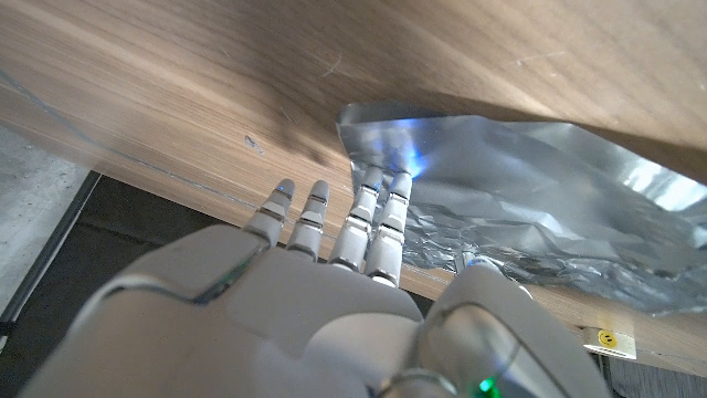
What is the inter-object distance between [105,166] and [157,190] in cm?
9.1

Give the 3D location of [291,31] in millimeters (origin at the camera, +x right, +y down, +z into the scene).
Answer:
(-31, -76, 115)

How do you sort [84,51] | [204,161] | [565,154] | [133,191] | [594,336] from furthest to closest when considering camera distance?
[133,191] → [594,336] → [204,161] → [84,51] → [565,154]

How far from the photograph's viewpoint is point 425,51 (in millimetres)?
104

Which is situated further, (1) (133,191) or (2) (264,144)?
(1) (133,191)

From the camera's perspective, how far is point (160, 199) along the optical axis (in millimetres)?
616

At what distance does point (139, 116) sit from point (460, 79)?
11.63 inches

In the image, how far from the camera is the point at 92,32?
0.513ft

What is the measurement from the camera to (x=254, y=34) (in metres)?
0.123

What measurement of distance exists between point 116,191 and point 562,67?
84.2cm

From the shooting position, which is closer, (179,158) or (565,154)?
(565,154)

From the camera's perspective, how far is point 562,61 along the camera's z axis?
9.2 cm

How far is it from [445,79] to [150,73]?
202mm

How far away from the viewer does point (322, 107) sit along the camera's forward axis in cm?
15.4

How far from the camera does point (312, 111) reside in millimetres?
159

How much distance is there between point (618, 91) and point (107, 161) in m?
0.662

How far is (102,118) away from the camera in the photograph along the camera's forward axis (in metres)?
0.278

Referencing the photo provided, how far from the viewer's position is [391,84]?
124 millimetres

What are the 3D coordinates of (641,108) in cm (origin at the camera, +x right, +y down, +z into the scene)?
(11.3, -3.6, 9.8)

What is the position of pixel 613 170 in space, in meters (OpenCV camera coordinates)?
(0.120, -0.016, 0.115)

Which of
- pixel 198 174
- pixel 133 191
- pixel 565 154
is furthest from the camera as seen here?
pixel 133 191

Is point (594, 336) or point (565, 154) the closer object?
point (565, 154)

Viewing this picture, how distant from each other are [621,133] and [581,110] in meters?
0.023
